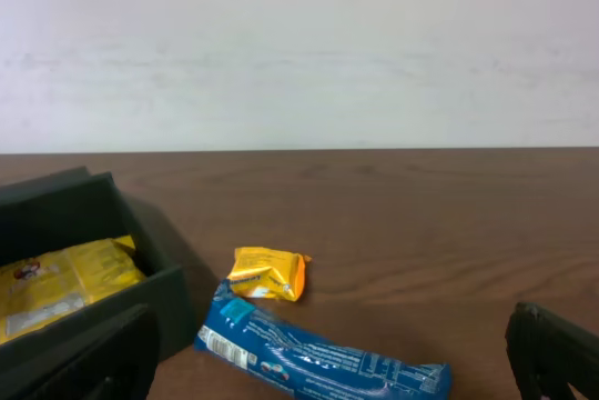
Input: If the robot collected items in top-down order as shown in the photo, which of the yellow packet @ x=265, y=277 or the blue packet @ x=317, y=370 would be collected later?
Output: The blue packet
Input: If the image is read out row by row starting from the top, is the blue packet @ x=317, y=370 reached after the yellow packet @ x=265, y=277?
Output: Yes
